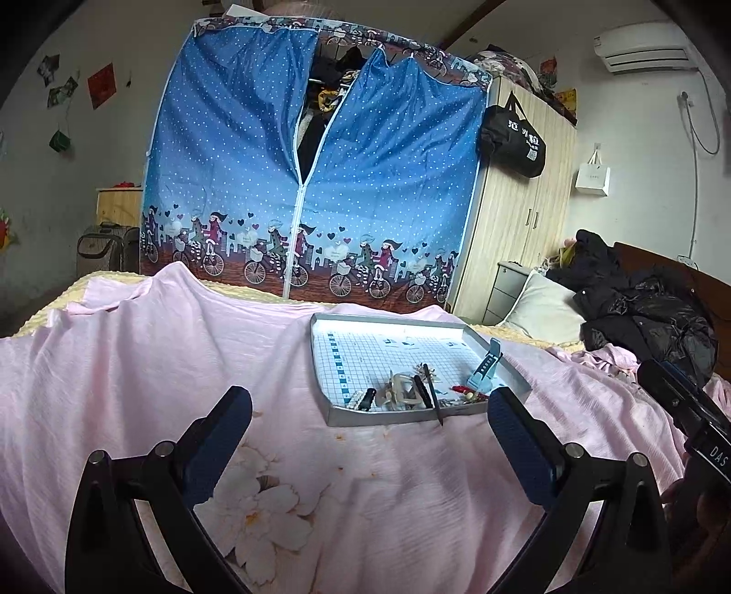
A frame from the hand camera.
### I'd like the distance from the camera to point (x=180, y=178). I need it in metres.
0.893 meters

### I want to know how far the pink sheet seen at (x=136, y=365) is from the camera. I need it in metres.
0.252 meters

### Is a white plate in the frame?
no

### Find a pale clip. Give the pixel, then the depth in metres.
(x=399, y=389), 0.359 meters

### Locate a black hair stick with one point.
(x=432, y=391)

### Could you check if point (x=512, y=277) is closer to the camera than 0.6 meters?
no

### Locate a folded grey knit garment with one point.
no folded grey knit garment in view

